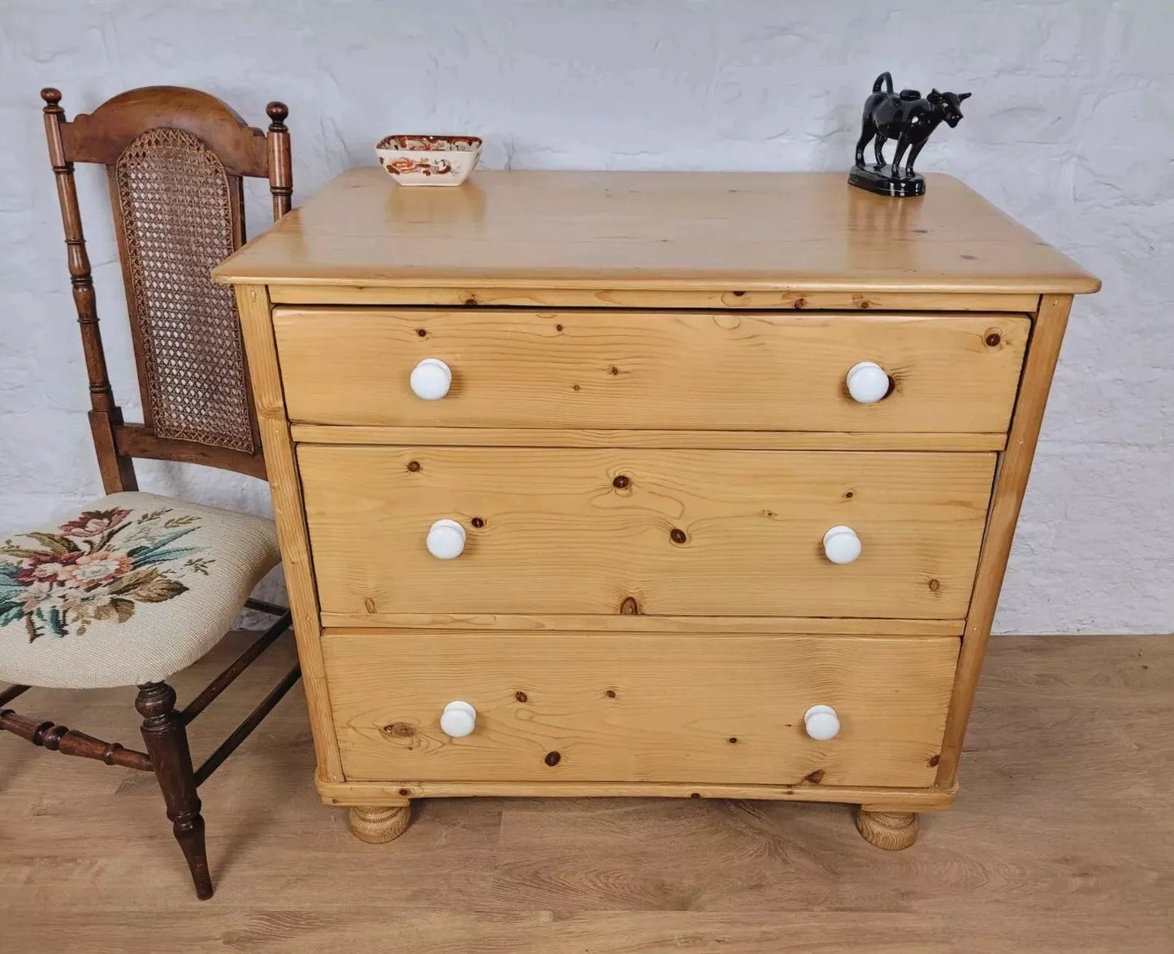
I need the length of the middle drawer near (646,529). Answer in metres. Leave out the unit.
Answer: 0.80
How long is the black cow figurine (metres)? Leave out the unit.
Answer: 0.15
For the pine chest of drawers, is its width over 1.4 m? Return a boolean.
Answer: False
